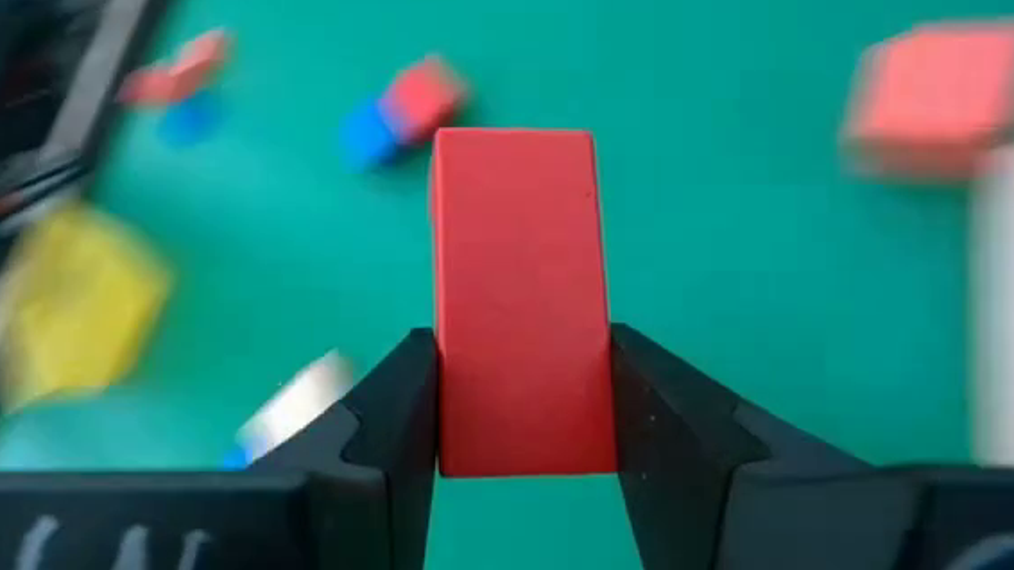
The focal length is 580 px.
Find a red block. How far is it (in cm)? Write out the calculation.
Location: (522, 305)
Edges: (518, 129), (528, 473)
Span in pixels = √((528 − 518)² + (473 − 129)²) = 344 px
Actual span ≈ 5.7 cm
Depth = focal length × actual span ÷ span in pixels = 580 × 5.7 ÷ 344 = 9.6 cm
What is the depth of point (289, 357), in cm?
34.5
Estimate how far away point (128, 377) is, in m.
0.458
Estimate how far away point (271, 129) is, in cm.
42.9
